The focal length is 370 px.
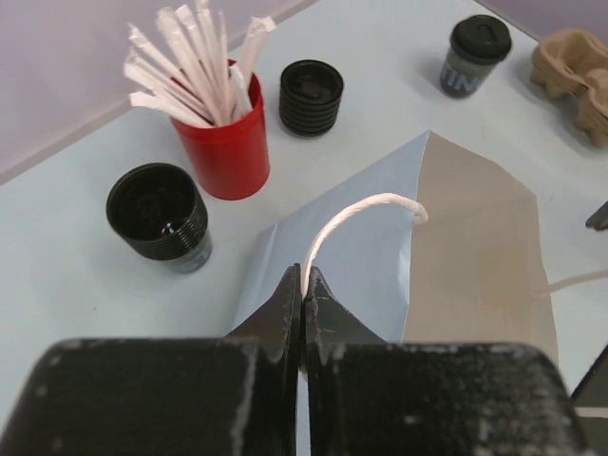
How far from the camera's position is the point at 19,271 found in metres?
0.47

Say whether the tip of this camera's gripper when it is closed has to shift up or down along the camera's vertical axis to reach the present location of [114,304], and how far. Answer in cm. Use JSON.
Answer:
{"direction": "down", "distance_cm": 7.3}

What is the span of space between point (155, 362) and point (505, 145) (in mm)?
653

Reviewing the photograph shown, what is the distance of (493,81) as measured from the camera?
24.99 inches

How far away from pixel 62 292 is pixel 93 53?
1.065ft

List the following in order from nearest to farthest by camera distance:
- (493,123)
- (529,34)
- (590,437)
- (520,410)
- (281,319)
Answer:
(520,410) < (281,319) < (590,437) < (493,123) < (529,34)

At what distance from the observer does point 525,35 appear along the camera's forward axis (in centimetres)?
68.6

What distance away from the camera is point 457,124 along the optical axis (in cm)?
59.2

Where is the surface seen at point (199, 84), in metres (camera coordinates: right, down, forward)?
(-0.124, -0.170, 0.428)

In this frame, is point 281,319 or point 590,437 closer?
point 281,319

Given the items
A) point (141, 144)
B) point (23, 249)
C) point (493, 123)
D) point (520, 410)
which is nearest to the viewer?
point (520, 410)

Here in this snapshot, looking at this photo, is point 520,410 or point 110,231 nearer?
point 520,410

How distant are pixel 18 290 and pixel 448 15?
82.8 cm

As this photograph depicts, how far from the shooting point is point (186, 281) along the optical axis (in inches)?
18.54

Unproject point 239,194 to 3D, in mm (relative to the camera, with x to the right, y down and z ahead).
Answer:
(-92, -50, 508)

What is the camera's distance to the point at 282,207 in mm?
519

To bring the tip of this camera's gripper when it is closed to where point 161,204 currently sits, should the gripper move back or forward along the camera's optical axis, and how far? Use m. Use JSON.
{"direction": "forward", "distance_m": 0.275}

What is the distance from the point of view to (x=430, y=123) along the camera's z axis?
0.59 metres

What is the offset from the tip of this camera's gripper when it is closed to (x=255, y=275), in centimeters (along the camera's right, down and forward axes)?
(-6.2, 3.7, 30.9)

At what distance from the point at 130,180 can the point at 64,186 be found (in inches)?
8.41

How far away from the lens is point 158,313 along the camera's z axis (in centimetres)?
45.3

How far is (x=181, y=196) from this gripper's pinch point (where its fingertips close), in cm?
30.3

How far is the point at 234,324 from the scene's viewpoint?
1.471 ft

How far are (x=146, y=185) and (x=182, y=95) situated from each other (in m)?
0.11

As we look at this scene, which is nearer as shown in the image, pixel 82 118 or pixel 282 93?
pixel 282 93

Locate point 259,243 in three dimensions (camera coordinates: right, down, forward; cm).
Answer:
(-6.2, 1.7, 48.6)

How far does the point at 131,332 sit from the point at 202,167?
0.710 feet
